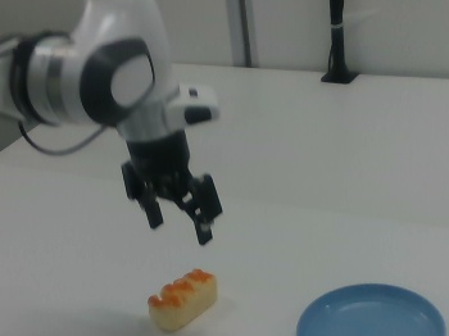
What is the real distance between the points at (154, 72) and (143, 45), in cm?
4.7
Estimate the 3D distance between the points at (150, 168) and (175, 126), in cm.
6.5
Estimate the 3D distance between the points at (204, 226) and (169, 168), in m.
0.09
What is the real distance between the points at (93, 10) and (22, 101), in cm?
12.5
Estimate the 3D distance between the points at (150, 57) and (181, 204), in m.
0.20
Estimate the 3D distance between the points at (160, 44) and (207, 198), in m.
0.20
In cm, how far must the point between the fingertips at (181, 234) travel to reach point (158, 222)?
4.4
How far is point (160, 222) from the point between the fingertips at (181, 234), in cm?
4.4
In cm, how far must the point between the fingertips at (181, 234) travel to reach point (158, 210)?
4.9
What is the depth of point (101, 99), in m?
0.81
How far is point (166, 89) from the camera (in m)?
0.91
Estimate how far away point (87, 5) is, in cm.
84.2
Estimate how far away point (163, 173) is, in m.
0.96
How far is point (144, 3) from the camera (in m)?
0.86
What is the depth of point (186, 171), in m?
0.98
